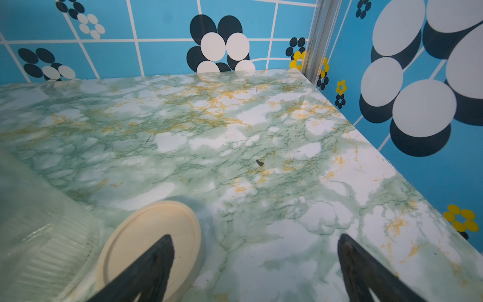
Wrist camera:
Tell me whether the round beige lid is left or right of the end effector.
left

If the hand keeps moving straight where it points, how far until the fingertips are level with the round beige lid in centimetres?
5.4

